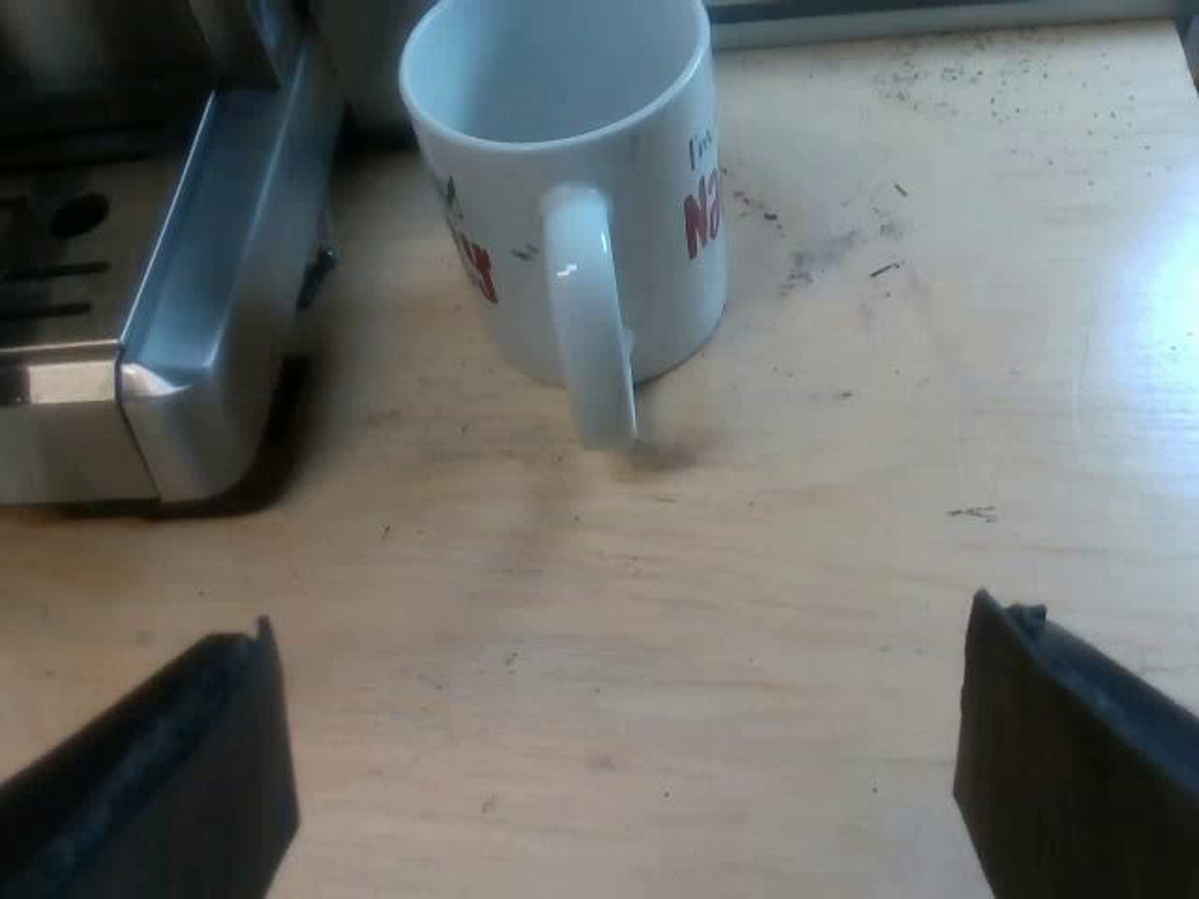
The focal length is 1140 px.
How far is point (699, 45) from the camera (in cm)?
28.9
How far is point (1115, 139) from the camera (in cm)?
38.3
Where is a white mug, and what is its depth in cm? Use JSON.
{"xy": [562, 169], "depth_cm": 28.1}
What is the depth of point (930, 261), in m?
0.36
